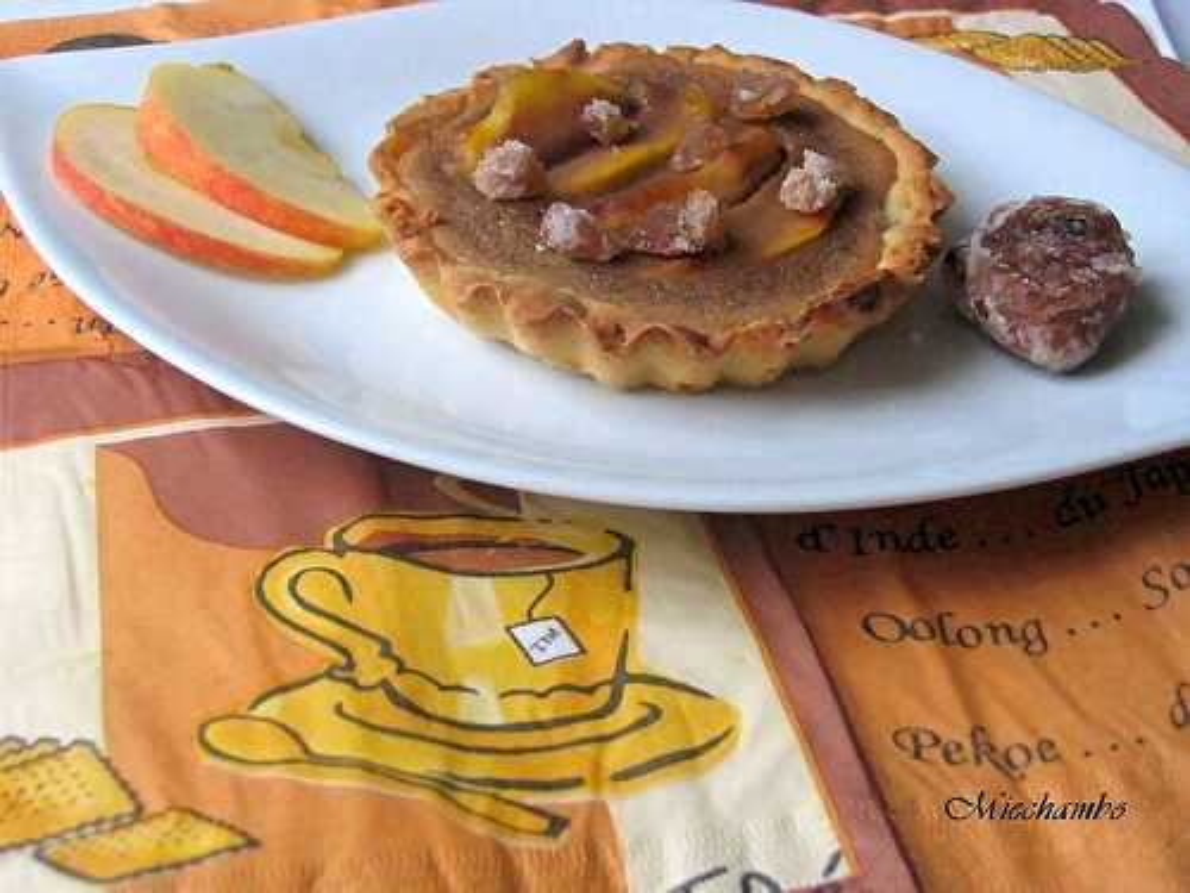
Input: How far away does the fresh apple slice at (x=167, y=201) sit from the point where this was shot?
1. 91 millimeters
2. 441 millimeters
3. 201 millimeters
4. 42 millimeters
Output: 2
Input: Estimate the physical length of the tart crust from the picture.
1. 94 millimeters
2. 37 millimeters
3. 59 millimeters
Output: 1
Input: Estimate the actual length of the apple tartlet.
1. 392 millimeters
2. 52 millimeters
3. 201 millimeters
4. 103 millimeters
Output: 4
Input: Find the distance between the apple tartlet and the camera.
1. 104 millimeters
2. 210 millimeters
3. 422 millimeters
4. 52 millimeters
Output: 3
